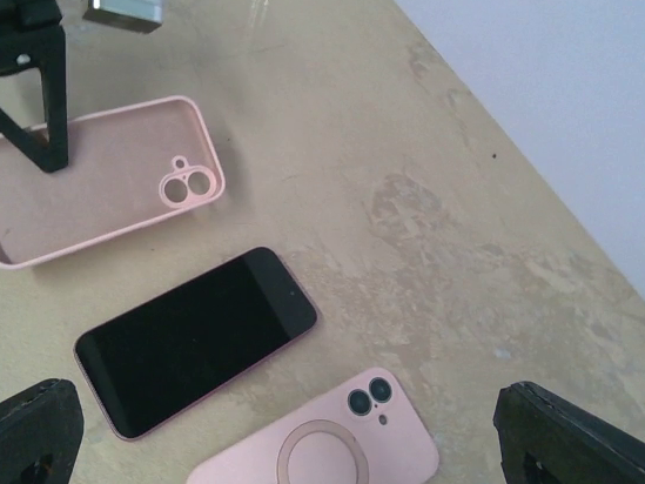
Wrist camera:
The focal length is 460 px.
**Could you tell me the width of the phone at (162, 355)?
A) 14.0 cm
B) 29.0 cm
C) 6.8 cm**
C) 6.8 cm

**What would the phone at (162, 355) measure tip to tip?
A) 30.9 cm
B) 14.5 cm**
B) 14.5 cm

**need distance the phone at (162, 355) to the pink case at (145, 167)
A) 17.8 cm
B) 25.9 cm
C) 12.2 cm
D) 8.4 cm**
C) 12.2 cm

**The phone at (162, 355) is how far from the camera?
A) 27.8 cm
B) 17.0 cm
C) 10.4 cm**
A) 27.8 cm

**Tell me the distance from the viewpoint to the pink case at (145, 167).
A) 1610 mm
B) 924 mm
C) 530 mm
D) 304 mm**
D) 304 mm

